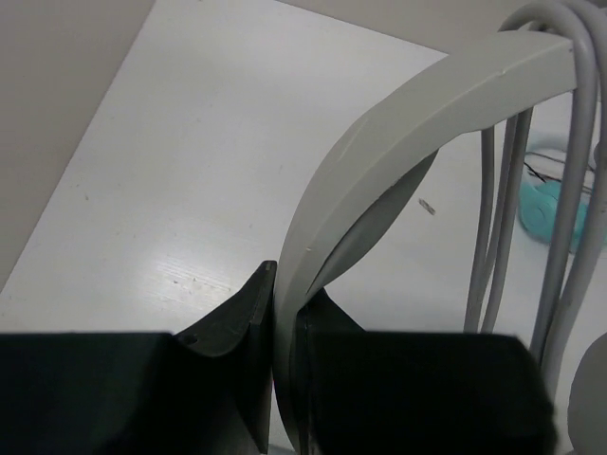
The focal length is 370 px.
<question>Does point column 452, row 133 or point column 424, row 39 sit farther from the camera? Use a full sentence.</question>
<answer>Comparing point column 452, row 133 with point column 424, row 39, the object at greater depth is point column 424, row 39.</answer>
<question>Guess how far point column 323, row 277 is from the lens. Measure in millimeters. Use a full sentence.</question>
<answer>Point column 323, row 277 has a depth from the camera of 95 mm.</answer>
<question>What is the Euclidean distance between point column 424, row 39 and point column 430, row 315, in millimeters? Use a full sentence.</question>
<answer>Going straight from point column 424, row 39 to point column 430, row 315 covers 479 mm.</answer>
